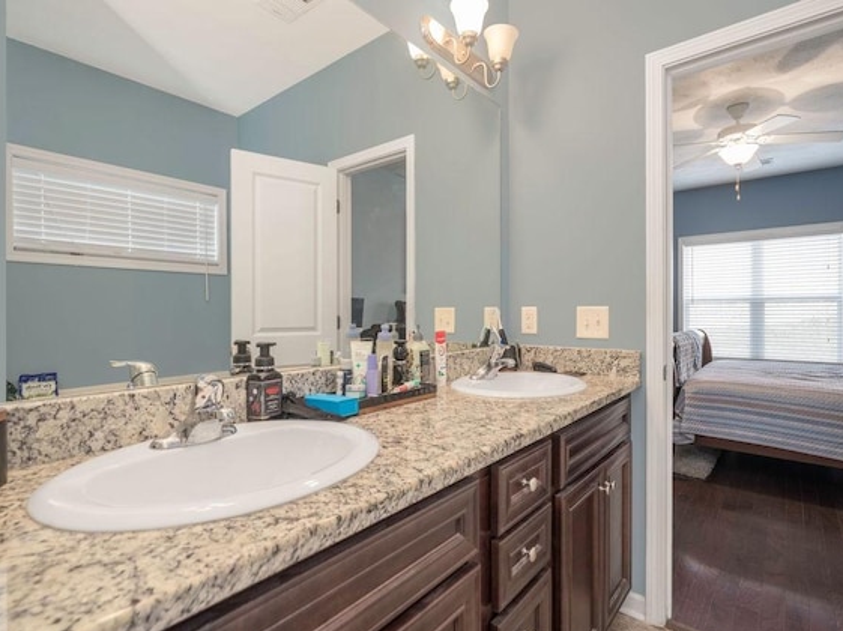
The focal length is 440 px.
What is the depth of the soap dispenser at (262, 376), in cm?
102.4
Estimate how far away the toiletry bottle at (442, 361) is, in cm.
149.2
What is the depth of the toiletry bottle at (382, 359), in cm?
134.6
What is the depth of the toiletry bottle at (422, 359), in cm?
146.2
